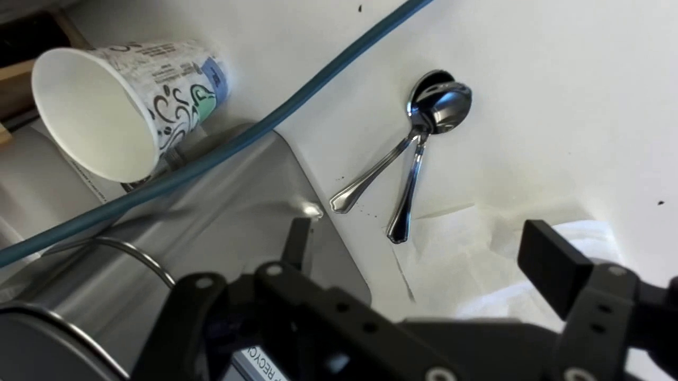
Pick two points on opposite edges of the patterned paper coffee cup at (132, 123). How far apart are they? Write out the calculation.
Physical size ≈ 8.7 cm
Edges: (127, 44), (136, 182)
Size in pixels = √((136 − 127)² + (182 − 44)²) = 138 px
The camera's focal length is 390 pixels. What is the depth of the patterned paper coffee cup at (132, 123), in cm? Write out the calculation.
Distance from the camera = focal length × physical size ÷ size in pixels = 390 × 8.7 ÷ 138 = 24.6 cm
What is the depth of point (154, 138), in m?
0.236
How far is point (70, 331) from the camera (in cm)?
17.1
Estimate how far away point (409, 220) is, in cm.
34.9
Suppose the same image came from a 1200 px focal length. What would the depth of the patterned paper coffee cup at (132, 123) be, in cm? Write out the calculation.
Distance from the camera = focal length × physical size ÷ size in pixels = 1200 × 8.7 ÷ 138 = 75.7 cm
